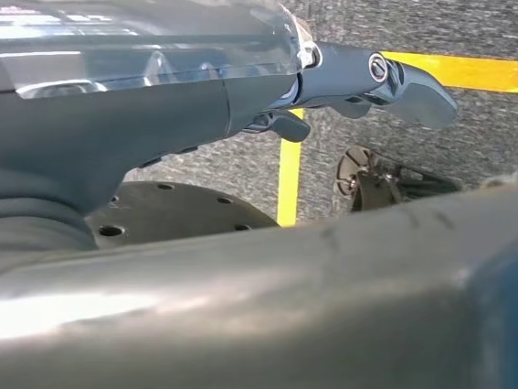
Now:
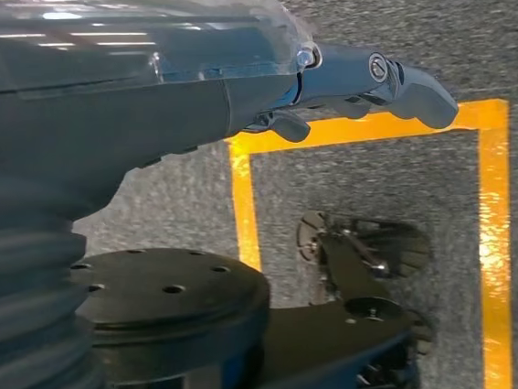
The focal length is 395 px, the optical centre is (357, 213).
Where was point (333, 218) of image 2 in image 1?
[377, 158]
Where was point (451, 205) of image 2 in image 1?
[503, 173]
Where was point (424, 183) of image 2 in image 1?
[481, 144]
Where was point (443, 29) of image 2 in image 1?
out of view
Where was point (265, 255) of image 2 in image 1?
[304, 179]
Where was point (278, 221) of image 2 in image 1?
[323, 148]
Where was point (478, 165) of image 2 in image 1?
out of view
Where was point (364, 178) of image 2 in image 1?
[420, 124]
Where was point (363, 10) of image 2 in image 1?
out of view
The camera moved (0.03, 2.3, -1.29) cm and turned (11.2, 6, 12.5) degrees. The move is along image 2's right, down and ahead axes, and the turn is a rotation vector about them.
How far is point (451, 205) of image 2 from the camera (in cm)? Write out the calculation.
In image 1: (503, 173)
Lens distortion: small
Corrected for the turn = (503, 173) rotated by (-11.2, -6, -12.5) degrees = (454, 225)
Shift in y = 225 − 205 = 20 px
Pixels from centre = 225 − 213 = 12 px
Depth = (focal length × move down − pixels from centre × move ahead) / shift = (395 × 2.3 − 12 × (-1.29)) / 20 = (908.5 − (-15.48)) / 20 = 923.98 / 20 = 46.2 cm
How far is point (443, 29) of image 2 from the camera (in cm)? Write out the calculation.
In image 1: out of view, so can't triangulate
Depth by eye ≈ 44.3 cm
